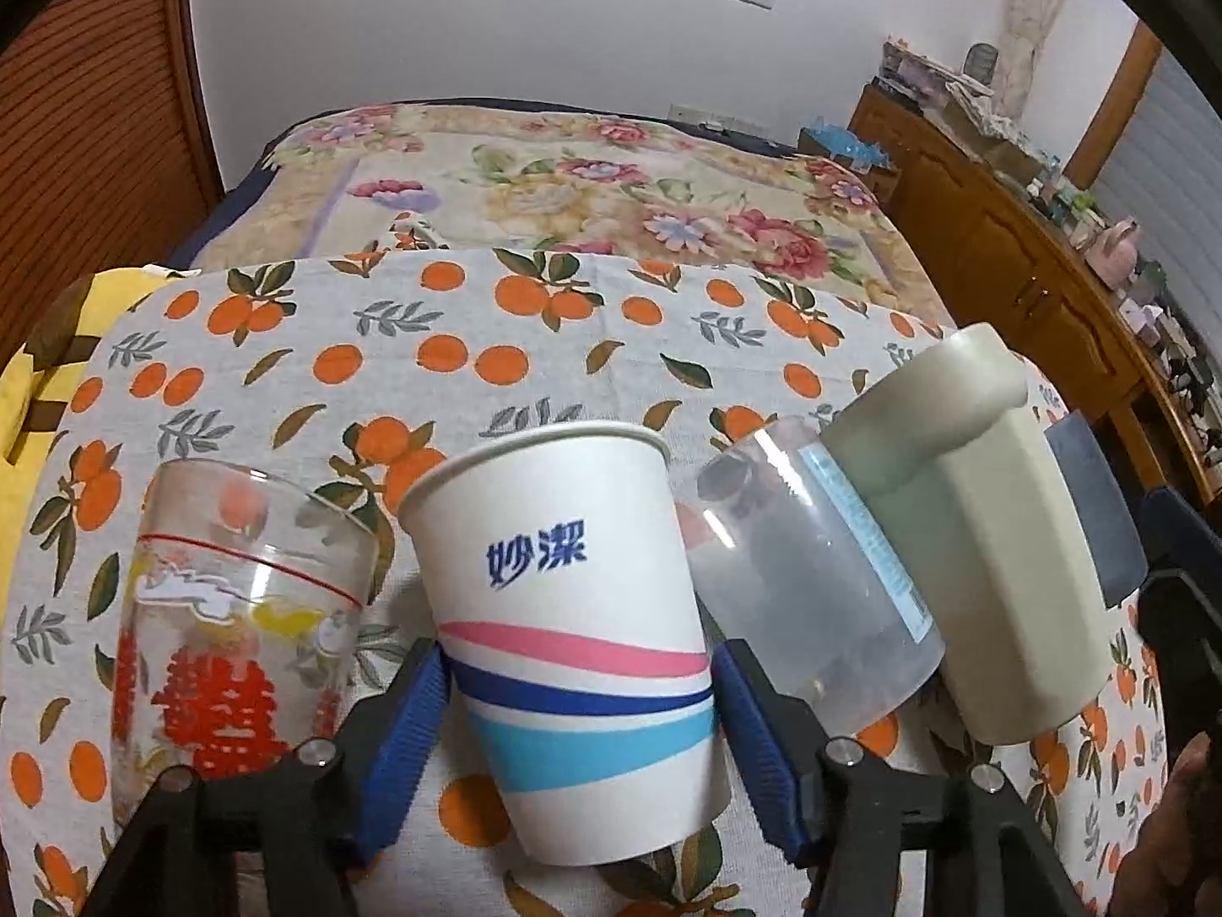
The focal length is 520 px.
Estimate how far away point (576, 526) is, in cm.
9.5
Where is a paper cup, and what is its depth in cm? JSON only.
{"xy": [548, 539], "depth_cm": 9.4}
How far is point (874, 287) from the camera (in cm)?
78.2
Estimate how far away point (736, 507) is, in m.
0.13
